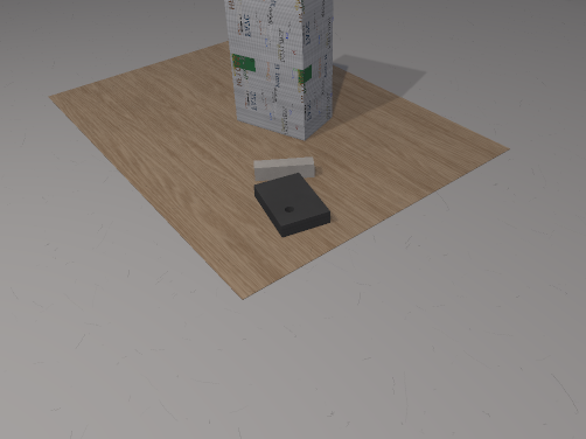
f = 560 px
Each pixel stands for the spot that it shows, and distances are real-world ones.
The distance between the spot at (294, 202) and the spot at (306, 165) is 7 centimetres.
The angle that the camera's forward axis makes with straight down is 51°.
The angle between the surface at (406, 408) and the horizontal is 0°.
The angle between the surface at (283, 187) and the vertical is 90°.
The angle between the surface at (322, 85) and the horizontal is 90°.
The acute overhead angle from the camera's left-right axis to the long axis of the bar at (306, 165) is 4°.
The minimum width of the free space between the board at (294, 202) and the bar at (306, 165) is 1 centimetre.
